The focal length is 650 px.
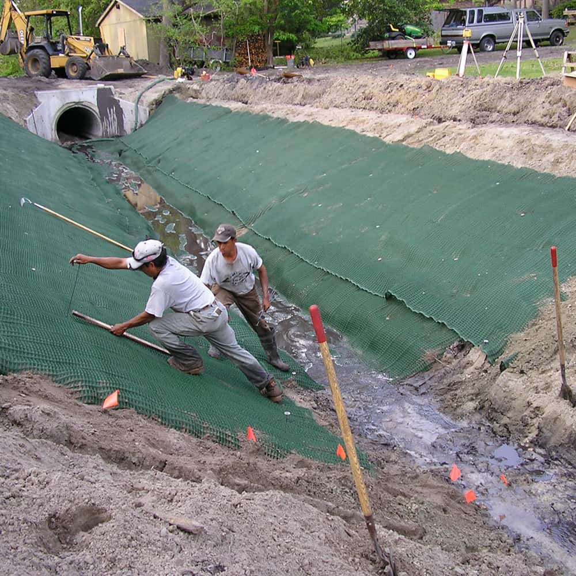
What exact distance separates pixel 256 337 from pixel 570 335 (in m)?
3.77

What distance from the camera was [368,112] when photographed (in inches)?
610

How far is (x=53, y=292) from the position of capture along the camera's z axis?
7156 millimetres

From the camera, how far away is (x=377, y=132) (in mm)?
14188

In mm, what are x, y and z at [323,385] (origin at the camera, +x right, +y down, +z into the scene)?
(439, 1210, 8109)

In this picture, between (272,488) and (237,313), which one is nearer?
(272,488)

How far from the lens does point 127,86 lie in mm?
26984

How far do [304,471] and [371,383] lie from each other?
2981mm

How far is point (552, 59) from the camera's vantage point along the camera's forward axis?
22750 mm

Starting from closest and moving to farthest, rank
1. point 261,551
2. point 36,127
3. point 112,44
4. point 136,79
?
point 261,551 < point 36,127 < point 136,79 < point 112,44

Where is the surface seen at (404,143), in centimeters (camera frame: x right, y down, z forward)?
(233, -288, 1305)

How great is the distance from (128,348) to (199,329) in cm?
78

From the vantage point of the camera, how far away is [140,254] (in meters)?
5.64

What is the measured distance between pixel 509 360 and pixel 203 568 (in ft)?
15.7

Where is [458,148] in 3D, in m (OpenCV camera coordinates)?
(3.11, -2.54, 11.94)

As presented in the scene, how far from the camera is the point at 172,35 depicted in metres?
32.6

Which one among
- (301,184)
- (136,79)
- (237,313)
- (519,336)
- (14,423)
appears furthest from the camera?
(136,79)

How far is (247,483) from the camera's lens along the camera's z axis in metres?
4.76

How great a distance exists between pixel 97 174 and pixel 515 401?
1549 centimetres

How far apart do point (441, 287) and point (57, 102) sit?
807 inches

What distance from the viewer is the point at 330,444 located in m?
6.13

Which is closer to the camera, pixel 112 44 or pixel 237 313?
pixel 237 313

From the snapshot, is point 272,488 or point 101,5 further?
point 101,5
